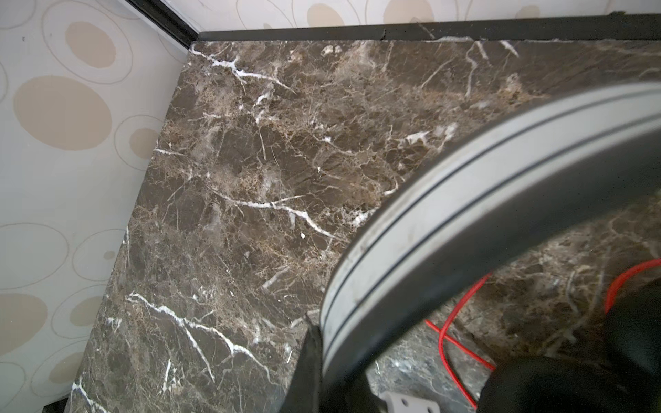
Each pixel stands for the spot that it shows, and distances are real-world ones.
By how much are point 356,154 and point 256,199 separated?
0.139 m

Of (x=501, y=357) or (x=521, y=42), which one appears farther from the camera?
(x=521, y=42)

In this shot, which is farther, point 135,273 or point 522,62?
point 135,273

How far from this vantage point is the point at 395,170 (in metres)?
0.225

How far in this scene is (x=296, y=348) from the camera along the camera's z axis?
0.241m

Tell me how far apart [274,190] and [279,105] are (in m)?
0.108

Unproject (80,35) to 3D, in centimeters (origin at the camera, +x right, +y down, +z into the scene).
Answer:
(-38.7, -24.4, 35.8)

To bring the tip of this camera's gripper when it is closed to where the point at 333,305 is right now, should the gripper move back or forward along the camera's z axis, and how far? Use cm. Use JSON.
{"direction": "back", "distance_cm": 2.5}

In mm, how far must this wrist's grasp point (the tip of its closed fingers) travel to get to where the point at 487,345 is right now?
152

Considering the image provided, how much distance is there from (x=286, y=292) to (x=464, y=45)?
29.1 cm

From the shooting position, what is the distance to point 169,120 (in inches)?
16.37

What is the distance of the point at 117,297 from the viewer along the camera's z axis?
399mm

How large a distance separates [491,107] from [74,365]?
805 millimetres

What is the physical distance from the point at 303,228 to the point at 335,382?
0.662ft

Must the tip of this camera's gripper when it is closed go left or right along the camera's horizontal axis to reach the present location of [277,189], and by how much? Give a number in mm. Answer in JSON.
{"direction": "left", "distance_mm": 63}

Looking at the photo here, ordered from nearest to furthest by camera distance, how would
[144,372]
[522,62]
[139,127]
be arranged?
[522,62], [144,372], [139,127]

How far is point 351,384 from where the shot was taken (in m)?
0.061

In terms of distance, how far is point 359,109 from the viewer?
0.253 m

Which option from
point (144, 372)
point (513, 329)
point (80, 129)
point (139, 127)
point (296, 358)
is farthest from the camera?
point (139, 127)

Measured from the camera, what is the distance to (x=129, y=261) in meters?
0.399

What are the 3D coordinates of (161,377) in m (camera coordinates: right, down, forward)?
(-0.234, 0.226, 0.320)

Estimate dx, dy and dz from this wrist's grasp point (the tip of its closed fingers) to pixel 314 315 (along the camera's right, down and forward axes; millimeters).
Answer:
(-15, 57, 145)

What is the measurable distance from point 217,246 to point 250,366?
14.3 centimetres

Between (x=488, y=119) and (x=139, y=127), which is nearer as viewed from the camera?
(x=488, y=119)

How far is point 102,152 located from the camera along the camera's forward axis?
1.365 ft

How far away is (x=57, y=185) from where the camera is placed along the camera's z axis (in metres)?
0.380

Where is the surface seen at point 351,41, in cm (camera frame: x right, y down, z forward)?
(2.5, -17.7, 27.1)
